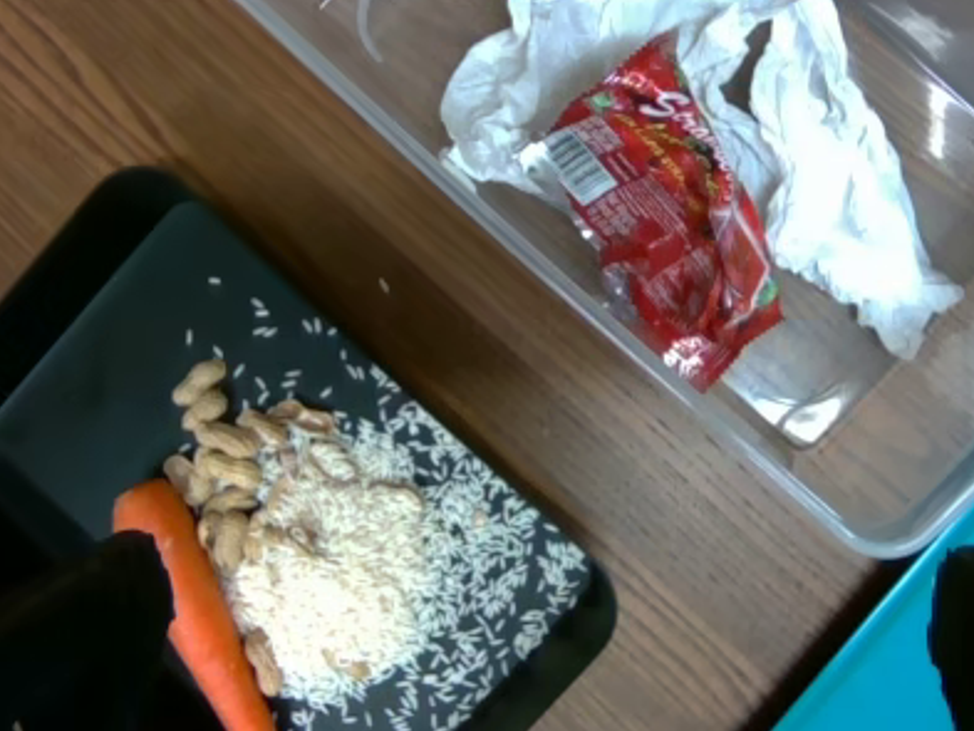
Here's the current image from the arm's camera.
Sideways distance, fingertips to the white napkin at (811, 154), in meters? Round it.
0.10 meters right.

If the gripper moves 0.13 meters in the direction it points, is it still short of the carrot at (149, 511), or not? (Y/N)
Y.

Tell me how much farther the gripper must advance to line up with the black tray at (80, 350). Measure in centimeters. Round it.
24 centimeters.

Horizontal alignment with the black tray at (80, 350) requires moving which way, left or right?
Left.

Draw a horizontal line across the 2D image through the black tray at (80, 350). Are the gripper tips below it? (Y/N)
Y.

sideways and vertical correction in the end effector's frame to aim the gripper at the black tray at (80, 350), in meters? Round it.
0.21 meters left, 0.11 meters down.

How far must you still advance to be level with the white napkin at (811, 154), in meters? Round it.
0.24 meters.

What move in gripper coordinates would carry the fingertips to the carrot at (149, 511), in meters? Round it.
0.17 meters left, 0.16 meters down, 0.19 meters forward.

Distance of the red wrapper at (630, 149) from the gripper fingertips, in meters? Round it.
0.22 meters.

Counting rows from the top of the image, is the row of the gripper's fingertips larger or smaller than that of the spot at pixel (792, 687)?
Smaller.

